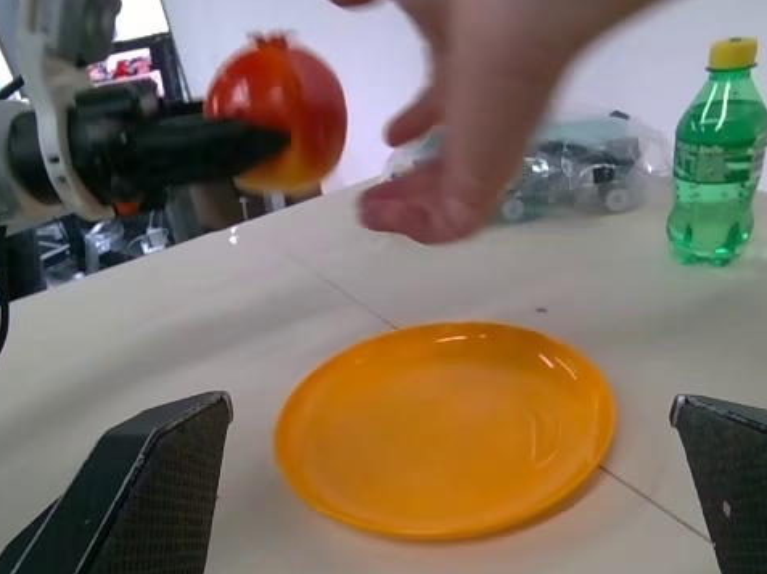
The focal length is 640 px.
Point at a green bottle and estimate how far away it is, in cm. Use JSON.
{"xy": [716, 159], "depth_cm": 48.1}
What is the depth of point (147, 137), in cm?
30.1
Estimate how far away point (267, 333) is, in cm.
54.5
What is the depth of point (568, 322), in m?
0.47
